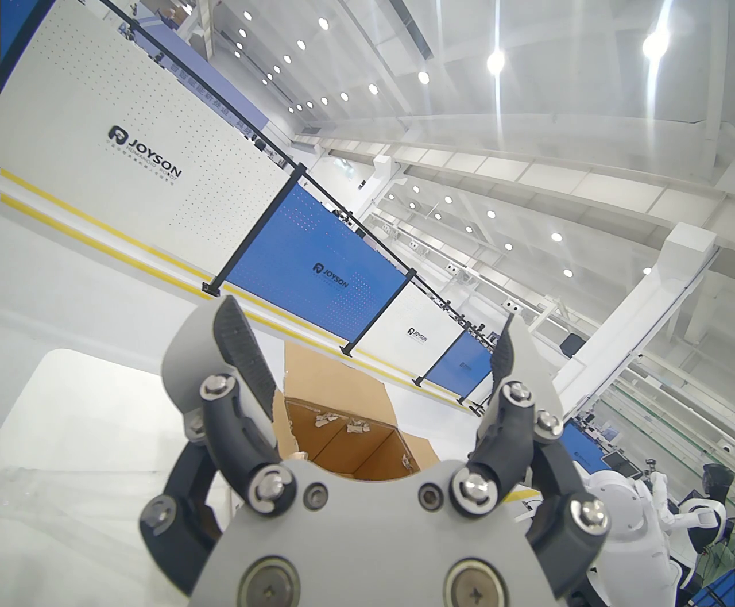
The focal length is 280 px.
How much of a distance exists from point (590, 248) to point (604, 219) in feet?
3.059

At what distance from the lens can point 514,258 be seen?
9.756 m

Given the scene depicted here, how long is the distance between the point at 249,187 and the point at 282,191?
230mm

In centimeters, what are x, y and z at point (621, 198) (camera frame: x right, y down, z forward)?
(575.4, -246.0, 605.0)

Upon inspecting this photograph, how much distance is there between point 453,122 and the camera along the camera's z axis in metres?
9.426

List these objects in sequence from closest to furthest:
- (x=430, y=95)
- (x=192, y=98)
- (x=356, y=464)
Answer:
(x=356, y=464), (x=192, y=98), (x=430, y=95)

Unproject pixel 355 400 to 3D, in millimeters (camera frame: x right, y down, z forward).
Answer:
(-39, 202, 575)

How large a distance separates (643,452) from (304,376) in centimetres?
1116.8

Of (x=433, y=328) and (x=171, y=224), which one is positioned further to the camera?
(x=433, y=328)

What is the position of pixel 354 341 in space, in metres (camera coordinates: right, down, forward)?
(-0.221, 0.409, 3.033)

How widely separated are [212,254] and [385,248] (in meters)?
1.458

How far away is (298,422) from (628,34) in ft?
28.213

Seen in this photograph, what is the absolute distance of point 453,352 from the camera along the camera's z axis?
13.127 feet

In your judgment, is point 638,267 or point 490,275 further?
point 490,275

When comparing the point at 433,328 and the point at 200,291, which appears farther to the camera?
the point at 433,328

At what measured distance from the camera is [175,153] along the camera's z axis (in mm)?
1612

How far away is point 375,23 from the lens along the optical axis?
7.856m

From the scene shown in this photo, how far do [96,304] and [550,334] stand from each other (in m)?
9.649

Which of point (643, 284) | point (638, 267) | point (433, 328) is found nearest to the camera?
point (433, 328)

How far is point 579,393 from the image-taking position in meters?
5.710

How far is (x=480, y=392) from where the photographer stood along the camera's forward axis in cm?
508.8

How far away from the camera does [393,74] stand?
916.1 cm

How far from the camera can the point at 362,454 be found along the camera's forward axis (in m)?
0.610
